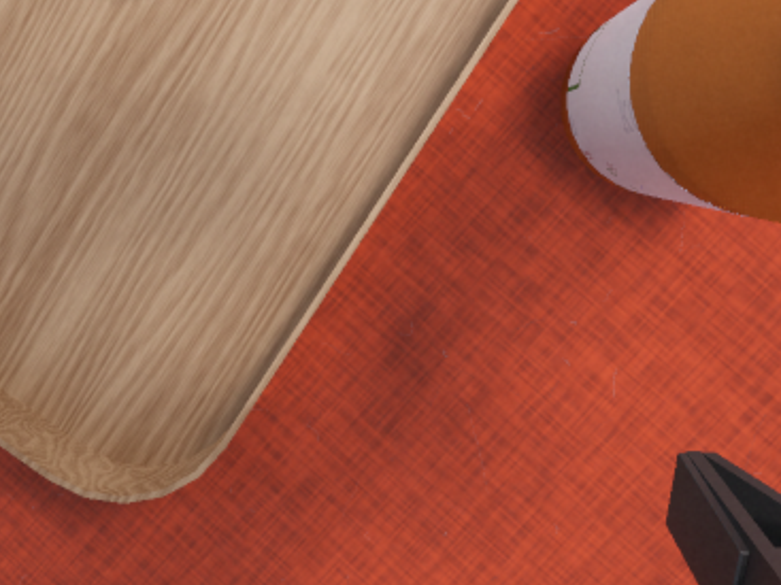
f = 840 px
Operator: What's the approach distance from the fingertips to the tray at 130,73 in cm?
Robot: 23.0 cm
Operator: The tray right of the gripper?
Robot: No
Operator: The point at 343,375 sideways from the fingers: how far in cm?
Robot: Right: 1.0 cm
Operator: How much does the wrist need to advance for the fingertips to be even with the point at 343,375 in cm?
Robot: 19.0 cm
